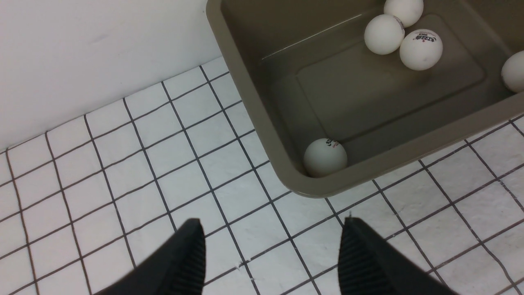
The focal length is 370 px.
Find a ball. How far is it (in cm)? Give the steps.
Location: (385, 32)
Edges: (366, 26), (401, 42)
Span in pixels = √((401 − 366)² + (42 − 26)²) = 38 px
Physical span ≈ 4.0 cm
Distance from the camera = focal length × physical span ÷ span in pixels = 370 × 4.0 ÷ 38 = 38.9 cm
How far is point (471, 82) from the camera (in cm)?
37.9
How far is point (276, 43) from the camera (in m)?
0.414
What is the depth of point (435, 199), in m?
0.339
